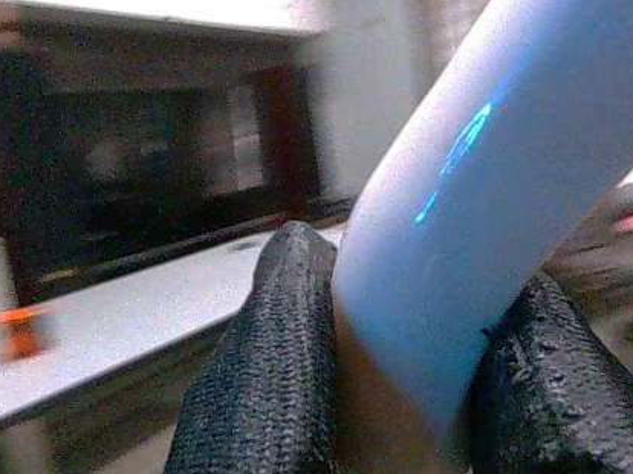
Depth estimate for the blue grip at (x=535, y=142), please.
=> Approximately 2.6 inches.
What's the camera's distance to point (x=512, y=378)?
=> Approximately 2.6 inches.
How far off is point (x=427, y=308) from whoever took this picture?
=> Approximately 2.8 inches.
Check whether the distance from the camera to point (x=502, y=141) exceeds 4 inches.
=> No.
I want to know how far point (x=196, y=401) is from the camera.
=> Approximately 2.6 inches.
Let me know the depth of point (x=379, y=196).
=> Approximately 2.9 inches.
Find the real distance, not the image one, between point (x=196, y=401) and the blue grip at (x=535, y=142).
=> Approximately 1.8 inches.
